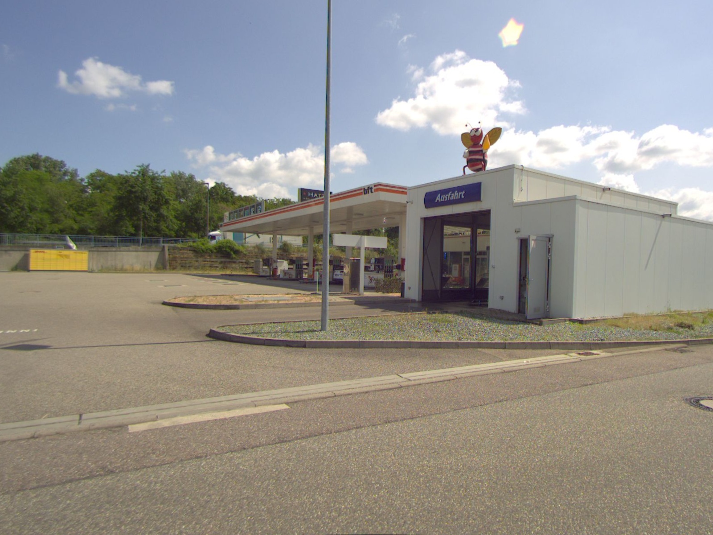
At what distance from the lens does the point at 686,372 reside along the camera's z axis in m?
6.58

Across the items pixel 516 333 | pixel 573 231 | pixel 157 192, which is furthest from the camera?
pixel 157 192

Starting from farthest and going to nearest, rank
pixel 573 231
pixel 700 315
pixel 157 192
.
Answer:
pixel 157 192
pixel 700 315
pixel 573 231

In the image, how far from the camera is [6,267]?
40169 mm

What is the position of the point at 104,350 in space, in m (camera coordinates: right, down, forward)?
(-4.09, 1.29, 7.30)

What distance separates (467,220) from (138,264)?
39.6m

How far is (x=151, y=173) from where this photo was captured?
164 feet

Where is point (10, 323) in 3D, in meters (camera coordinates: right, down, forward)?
(-7.36, 1.15, 9.67)

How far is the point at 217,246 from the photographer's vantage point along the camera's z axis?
5377 centimetres

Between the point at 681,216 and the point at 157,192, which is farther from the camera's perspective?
the point at 157,192

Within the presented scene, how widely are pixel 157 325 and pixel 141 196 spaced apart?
4421 centimetres

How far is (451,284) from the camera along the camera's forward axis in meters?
19.4

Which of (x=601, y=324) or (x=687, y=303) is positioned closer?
(x=601, y=324)

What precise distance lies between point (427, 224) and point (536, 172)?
542 cm

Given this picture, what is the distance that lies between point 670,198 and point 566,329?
14.0 meters

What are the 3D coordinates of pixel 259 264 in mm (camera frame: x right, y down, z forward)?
(-11686, -389, 53373)

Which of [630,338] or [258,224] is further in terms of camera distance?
[258,224]

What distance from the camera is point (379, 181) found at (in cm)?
2202

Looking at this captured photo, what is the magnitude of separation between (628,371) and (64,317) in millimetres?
11685

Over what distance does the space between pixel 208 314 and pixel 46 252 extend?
39.4 metres

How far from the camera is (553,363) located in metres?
7.30

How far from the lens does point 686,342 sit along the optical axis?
982 centimetres

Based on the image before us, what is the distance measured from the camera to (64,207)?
258 feet
